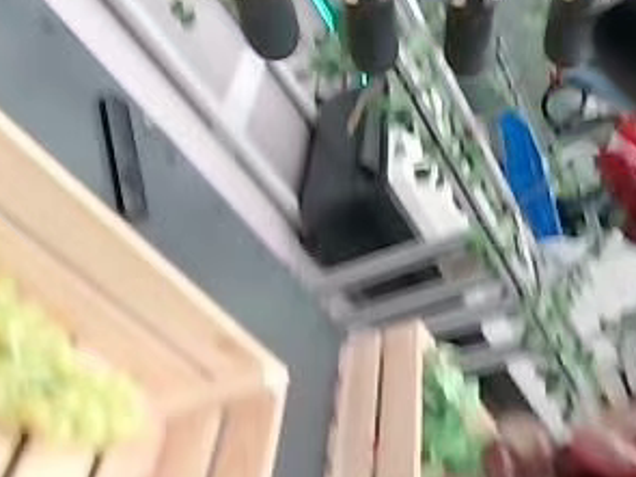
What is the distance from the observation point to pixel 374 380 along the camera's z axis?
2.727 ft

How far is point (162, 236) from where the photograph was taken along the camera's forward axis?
71.2 centimetres

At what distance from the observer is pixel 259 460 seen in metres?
0.541

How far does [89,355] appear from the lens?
587 mm

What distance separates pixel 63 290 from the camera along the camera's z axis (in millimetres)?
545

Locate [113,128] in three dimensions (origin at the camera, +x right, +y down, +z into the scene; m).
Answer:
(-0.191, -0.104, 0.718)

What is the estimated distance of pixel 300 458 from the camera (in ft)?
2.476

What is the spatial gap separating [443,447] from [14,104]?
0.557 m

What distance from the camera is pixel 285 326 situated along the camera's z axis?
833 mm

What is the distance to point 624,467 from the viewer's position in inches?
10.51

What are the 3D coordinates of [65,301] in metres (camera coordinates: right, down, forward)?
(-0.182, 0.048, 0.551)

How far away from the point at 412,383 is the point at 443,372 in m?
0.064

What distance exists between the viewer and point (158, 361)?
594 mm

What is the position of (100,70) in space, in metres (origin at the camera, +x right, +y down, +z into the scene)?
(-0.209, -0.165, 0.745)
